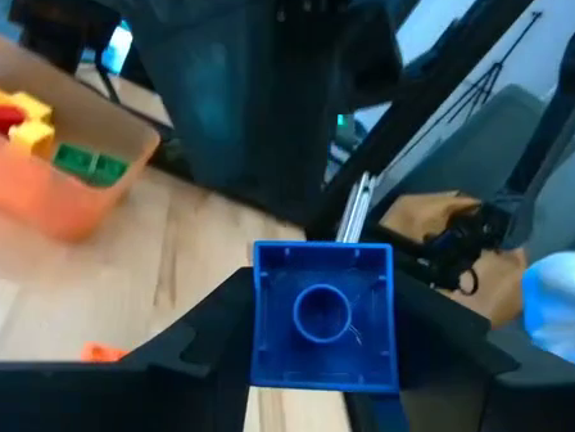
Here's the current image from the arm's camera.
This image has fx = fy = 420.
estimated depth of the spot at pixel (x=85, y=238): 33.8 centimeters
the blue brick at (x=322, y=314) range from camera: 9.2 centimeters
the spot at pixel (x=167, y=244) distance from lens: 39.1 centimeters
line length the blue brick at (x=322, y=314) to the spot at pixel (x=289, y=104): 6.5 centimeters
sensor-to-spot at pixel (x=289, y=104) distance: 12.6 centimeters
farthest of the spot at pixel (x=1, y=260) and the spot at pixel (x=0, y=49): The spot at pixel (x=0, y=49)
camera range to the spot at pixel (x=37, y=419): 3.5 centimeters
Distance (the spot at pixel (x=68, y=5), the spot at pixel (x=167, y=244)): 22.8 centimeters
